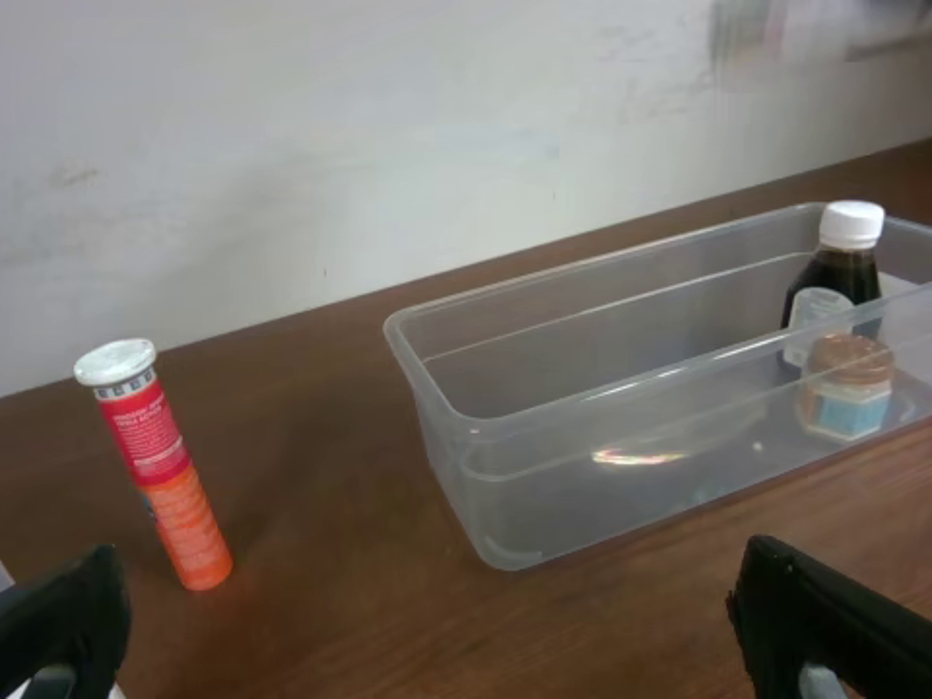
The small jar is positioned to the gripper's right.
In the gripper's forward direction, the gap from the tips to the small jar measures twenty-two centimetres.
